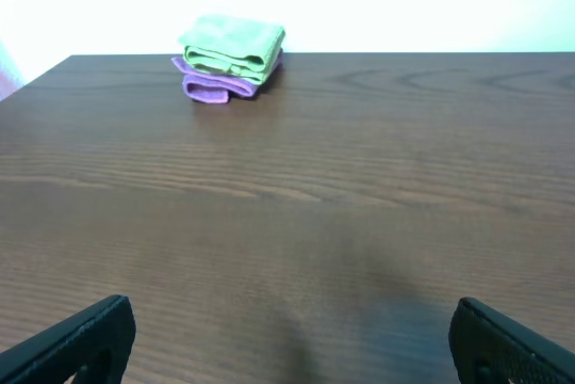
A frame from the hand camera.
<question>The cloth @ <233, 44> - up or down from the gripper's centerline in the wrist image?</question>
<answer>Up.</answer>
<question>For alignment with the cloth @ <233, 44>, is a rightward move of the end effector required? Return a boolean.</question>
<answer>False</answer>
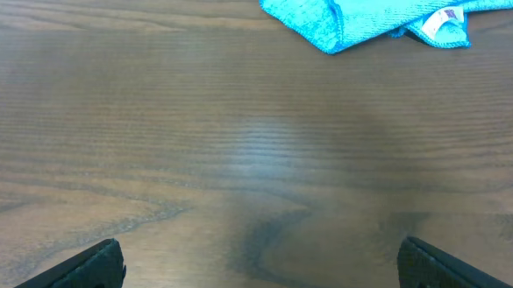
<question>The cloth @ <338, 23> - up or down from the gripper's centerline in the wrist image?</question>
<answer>Up.</answer>
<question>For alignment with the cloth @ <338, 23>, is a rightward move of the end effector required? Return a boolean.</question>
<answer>True</answer>
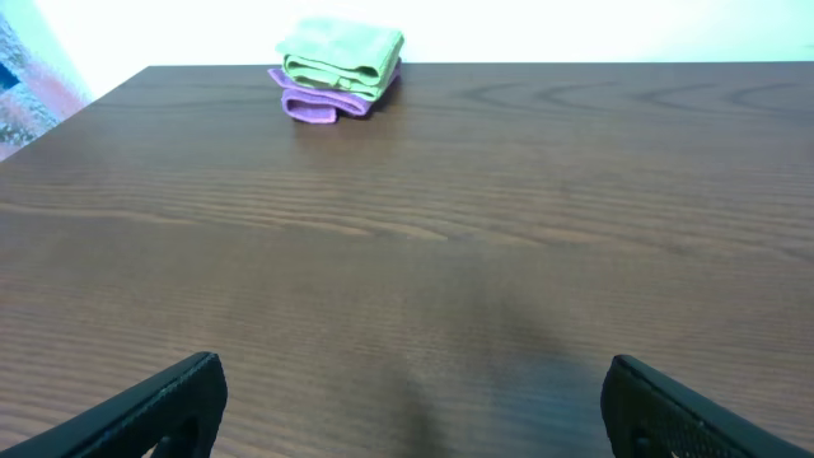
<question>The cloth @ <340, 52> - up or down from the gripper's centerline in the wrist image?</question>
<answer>Up.</answer>
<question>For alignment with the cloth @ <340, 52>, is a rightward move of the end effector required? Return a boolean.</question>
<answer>False</answer>
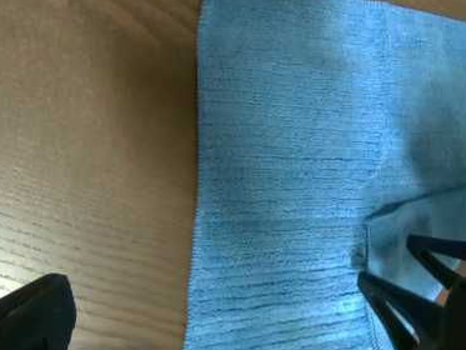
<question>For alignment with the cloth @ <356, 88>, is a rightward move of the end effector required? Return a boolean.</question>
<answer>True</answer>
